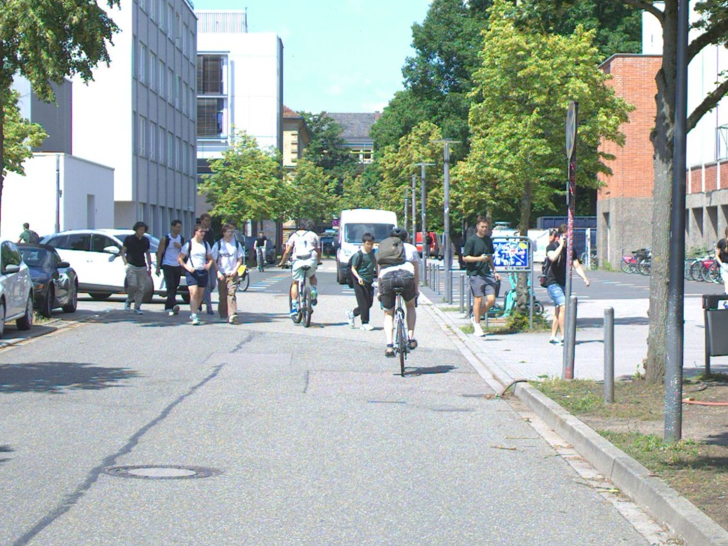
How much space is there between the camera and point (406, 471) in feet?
41.4

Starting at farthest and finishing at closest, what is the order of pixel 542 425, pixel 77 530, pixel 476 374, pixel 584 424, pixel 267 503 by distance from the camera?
pixel 476 374 → pixel 542 425 → pixel 584 424 → pixel 267 503 → pixel 77 530

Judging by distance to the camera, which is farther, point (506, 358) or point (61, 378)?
point (506, 358)

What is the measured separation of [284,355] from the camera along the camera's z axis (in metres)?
24.9

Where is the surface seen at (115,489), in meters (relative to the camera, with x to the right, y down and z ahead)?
(-1.52, 1.31, 11.57)

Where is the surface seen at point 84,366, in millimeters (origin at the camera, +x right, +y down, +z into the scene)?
(-3284, 1097, 22382)

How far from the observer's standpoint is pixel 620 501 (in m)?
11.3

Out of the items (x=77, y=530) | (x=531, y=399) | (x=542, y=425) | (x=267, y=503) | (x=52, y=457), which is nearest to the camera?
(x=77, y=530)

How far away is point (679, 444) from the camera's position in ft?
41.7

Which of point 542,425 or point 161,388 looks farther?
point 161,388

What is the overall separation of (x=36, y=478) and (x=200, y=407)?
5391 millimetres

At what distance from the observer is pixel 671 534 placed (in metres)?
9.96

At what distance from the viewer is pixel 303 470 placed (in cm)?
1259

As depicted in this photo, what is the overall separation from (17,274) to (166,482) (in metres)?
15.9

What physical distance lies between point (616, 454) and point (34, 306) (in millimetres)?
16970

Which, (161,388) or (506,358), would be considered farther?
(506,358)

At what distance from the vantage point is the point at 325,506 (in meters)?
11.0

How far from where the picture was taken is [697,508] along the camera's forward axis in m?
10.0

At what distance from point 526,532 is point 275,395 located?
9293 mm

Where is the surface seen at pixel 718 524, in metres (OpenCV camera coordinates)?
(1.78, 1.25, 9.50)

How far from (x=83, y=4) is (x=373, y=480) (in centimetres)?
1949

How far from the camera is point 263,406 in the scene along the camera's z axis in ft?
57.6

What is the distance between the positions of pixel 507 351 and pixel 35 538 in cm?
1722
